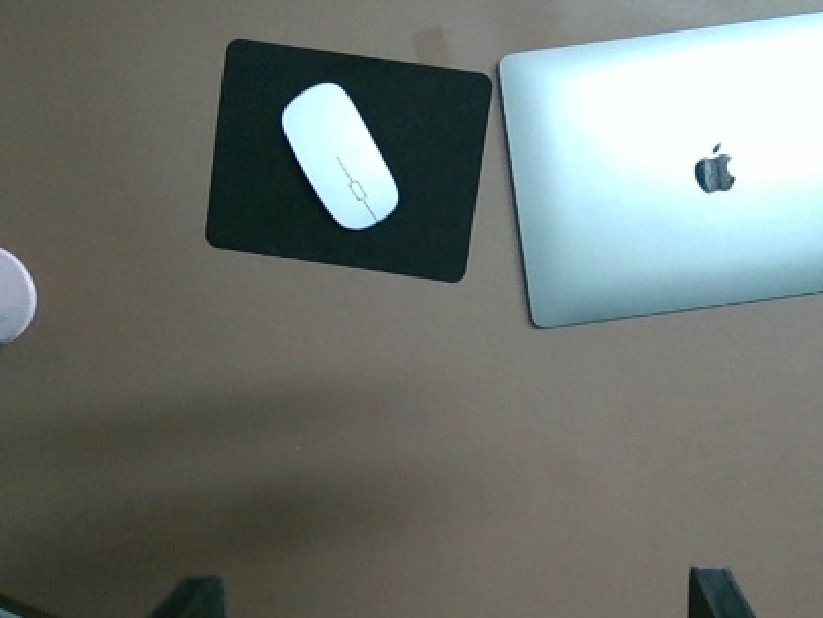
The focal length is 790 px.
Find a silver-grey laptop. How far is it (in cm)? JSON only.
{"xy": [704, 165], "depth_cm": 60.3}
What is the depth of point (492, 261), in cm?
61.8
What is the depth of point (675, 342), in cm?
62.4
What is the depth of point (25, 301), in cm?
61.6
